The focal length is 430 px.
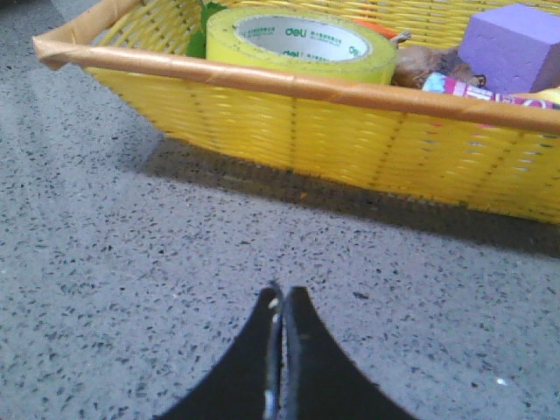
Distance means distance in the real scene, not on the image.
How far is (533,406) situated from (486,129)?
0.098 meters

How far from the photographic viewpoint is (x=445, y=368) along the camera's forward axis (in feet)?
0.505

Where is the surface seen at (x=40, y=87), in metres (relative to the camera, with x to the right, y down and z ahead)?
(-0.161, -0.075, 0.286)

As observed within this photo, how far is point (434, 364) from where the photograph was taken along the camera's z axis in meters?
0.155

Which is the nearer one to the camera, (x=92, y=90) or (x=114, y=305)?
(x=114, y=305)

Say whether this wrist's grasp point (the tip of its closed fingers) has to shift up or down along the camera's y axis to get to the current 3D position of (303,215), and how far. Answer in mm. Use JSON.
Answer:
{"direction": "up", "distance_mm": 25}

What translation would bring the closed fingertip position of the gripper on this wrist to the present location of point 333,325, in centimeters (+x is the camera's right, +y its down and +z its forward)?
(1.8, 1.5, 4.6)

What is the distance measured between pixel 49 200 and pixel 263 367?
16.5 centimetres

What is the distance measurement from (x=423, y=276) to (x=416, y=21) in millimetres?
284

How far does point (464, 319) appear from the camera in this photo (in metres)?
0.172

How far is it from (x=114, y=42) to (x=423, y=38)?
0.907ft

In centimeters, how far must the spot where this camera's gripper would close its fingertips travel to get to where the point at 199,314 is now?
5.5

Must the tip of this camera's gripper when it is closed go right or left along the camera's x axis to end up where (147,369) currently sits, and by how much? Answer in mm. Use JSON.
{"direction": "left", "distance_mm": 45}

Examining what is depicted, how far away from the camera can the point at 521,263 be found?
7.91 inches

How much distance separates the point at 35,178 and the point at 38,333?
0.094m

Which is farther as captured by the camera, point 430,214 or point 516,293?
point 430,214

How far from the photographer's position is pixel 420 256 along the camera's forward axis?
19.7 cm

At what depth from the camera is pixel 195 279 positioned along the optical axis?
17.3cm

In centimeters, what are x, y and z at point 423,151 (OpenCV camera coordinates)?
(6.0, -2.1, 18.5)

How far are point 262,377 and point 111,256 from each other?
12.5 centimetres

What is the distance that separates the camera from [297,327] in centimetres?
9.0

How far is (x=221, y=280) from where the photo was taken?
0.572 feet

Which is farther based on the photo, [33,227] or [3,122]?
[3,122]

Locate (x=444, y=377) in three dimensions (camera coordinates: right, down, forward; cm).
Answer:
(5.6, 6.2, 15.1)

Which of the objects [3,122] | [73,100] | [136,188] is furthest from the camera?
[73,100]

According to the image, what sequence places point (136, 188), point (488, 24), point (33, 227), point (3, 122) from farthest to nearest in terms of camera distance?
point (488, 24), point (3, 122), point (136, 188), point (33, 227)

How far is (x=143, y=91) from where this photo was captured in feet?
0.631
